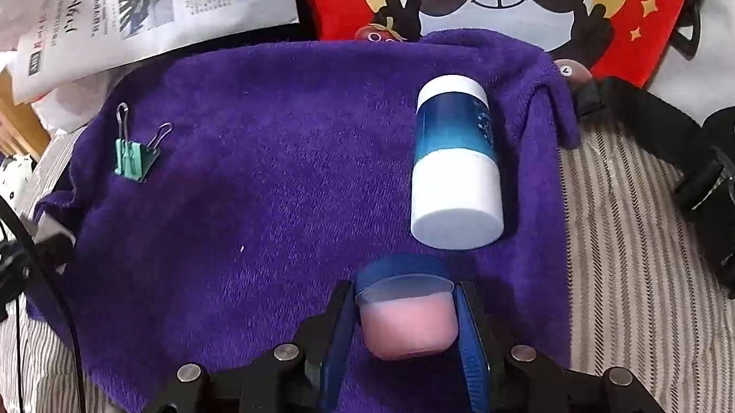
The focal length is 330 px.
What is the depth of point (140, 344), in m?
0.118
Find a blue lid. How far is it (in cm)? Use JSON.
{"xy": [399, 264], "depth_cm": 11.5}
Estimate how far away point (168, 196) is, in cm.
16.4
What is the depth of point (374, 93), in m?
0.180
